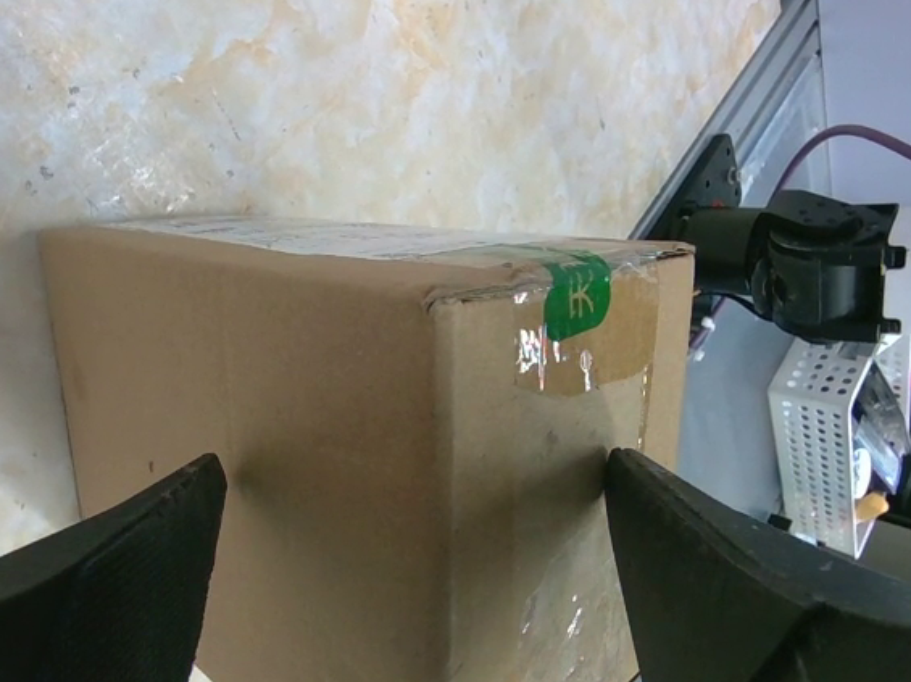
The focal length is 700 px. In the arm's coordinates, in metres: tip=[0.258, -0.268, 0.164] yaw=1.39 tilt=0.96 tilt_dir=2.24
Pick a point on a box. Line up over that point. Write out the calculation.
Box: at (368, 476)
Spot straight below the gripper: (417, 467)
Offset right in the image ≈ -0.026 m
Offset up in the image ≈ 0.008 m
Image right, in the arm's axes = (cos(yaw), sin(yaw)) = (cos(1.39), sin(1.39)) = (0.180, 0.984)
Image up, in the arm's axes = (-sin(yaw), cos(yaw)) = (-0.984, 0.180)
Move = offset right * image right + offset up * image up = -0.026 * (0.180, 0.984) + 0.008 * (-0.984, 0.180) = (-0.013, -0.024) m
New position = tip + move = (0.258, -0.268) + (-0.013, -0.024) = (0.245, -0.292) m
Length of the move = sqrt((-0.013)^2 + (-0.024)^2) = 0.027 m
Lined up to begin with (within 0.02 m)? 0.027 >= 0.02, so no
